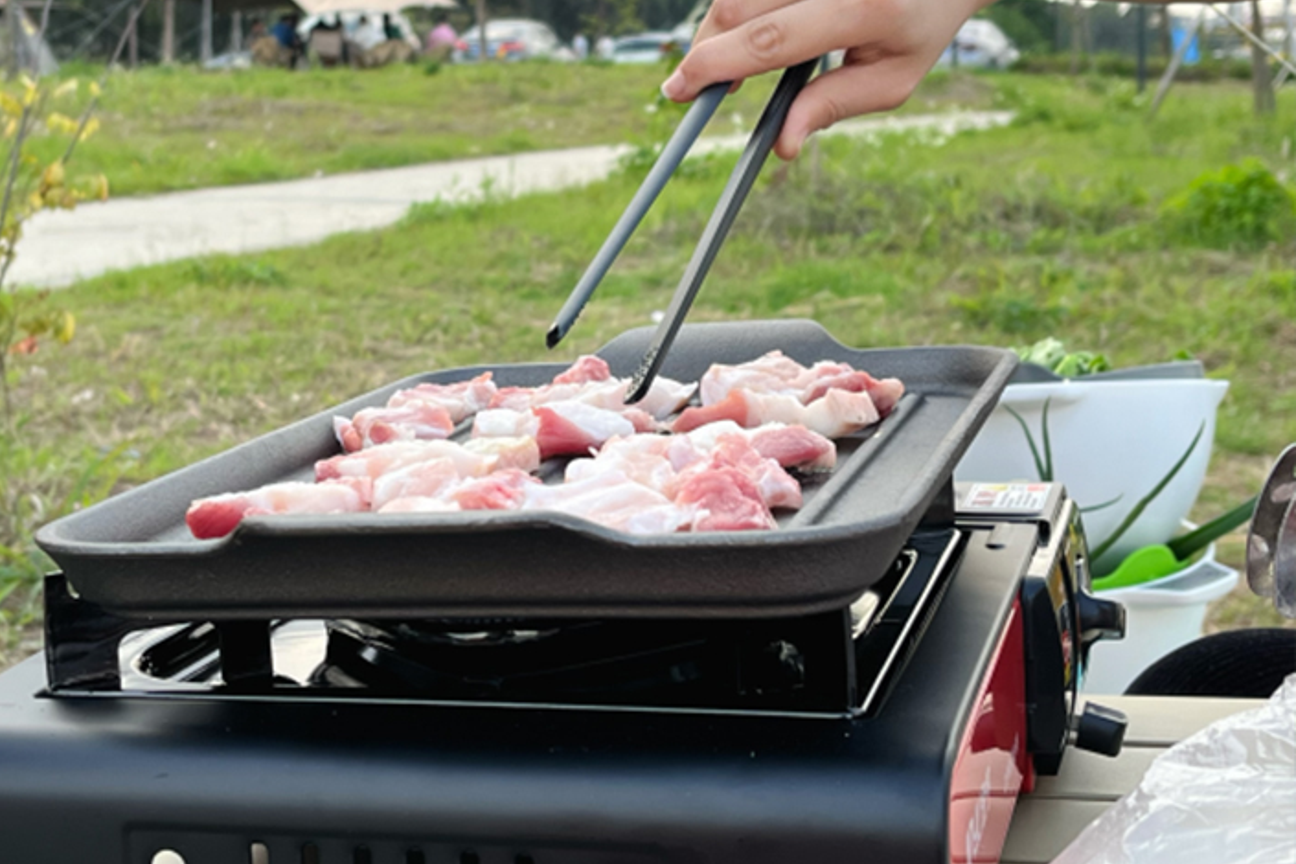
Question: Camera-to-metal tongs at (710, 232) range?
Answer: around 74.1cm

